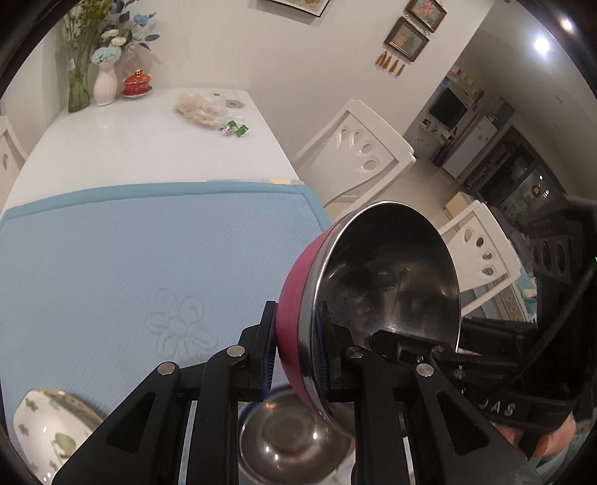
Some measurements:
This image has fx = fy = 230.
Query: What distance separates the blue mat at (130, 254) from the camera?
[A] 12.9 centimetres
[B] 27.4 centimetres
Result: B
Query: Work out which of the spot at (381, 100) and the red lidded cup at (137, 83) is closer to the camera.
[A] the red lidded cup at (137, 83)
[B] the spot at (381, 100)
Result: A
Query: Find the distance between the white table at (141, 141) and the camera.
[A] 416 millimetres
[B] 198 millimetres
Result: A
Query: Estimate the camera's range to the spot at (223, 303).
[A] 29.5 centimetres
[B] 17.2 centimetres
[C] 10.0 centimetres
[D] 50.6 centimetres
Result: A
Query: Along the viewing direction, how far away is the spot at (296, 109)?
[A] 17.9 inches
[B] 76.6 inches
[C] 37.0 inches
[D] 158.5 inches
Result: C
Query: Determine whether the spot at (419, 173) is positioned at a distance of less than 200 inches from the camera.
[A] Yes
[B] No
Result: A
